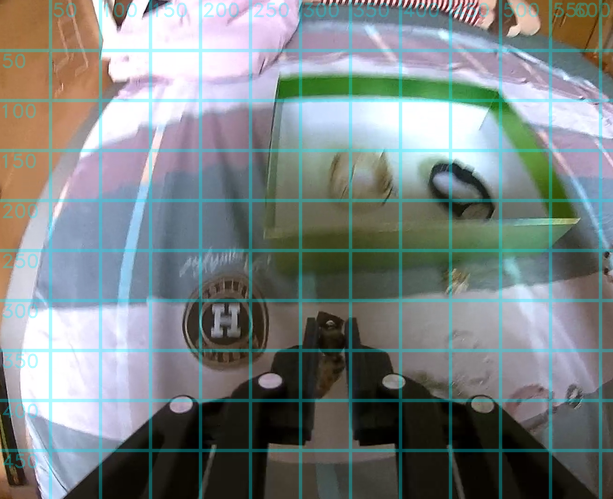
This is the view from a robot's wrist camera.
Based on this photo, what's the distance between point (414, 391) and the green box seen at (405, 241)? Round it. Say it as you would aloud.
Fourteen centimetres.
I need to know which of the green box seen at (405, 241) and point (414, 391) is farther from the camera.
The green box seen at (405, 241).
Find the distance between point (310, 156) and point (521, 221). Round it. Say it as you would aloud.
Twenty-two centimetres.
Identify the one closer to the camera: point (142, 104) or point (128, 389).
Point (128, 389).
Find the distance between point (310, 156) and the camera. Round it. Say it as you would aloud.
Thirty centimetres.
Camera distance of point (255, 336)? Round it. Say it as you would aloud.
Twenty-two centimetres.
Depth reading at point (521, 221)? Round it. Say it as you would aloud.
Eighteen centimetres.
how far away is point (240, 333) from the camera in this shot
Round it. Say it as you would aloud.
Twenty-two centimetres.
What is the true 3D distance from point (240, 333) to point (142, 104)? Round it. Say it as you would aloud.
Forty-five centimetres.
